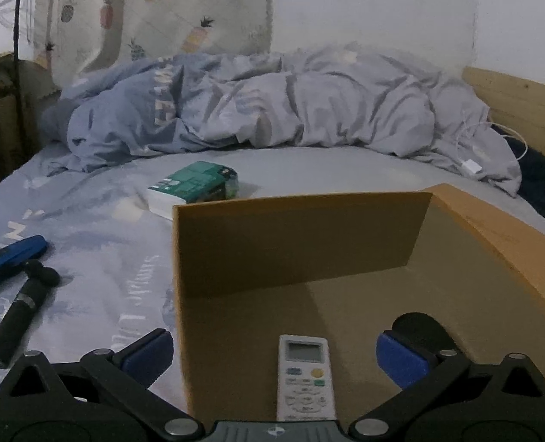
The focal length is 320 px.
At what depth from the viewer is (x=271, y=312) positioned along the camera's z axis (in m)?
0.317

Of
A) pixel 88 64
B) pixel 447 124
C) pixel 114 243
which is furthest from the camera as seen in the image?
pixel 88 64

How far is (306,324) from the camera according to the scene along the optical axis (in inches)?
11.99

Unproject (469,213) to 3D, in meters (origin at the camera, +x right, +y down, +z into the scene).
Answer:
(0.331, -0.021, 0.471)

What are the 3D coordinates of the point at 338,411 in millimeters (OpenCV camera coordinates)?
(53, 151, 219)

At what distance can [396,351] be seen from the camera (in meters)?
0.108

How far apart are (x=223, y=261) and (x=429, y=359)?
0.245 meters

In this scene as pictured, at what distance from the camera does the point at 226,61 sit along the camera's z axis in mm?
1125

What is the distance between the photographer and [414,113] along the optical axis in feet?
2.882

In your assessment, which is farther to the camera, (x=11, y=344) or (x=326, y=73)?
(x=326, y=73)

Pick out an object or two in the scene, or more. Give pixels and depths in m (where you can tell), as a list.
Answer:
- green pack [196, 185]: 0.490 m
- crumpled grey-blue duvet [269, 106]: 0.835 m
- open brown cardboard box [299, 239]: 0.324 m
- wooden headboard [544, 115]
- white remote control [305, 378]: 0.237 m
- black cylinder [20, 320]: 0.260 m

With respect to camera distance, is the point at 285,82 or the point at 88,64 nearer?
the point at 285,82

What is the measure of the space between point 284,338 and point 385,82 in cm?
95.9

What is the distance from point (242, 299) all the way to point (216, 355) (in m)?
0.077

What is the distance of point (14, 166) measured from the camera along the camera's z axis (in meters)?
1.031

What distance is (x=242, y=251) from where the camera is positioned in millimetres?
311

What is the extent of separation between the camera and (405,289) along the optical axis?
1.163 ft

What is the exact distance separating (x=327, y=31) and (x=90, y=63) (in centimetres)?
100.4
